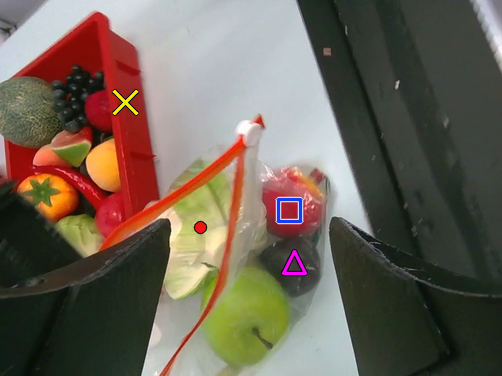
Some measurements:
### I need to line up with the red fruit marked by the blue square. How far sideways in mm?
Right by 37 mm.

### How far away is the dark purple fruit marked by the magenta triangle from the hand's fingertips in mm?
150 mm.

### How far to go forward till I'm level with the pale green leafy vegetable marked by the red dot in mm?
60 mm.

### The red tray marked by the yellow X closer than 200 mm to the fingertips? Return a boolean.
False

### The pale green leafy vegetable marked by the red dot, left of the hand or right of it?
Left.

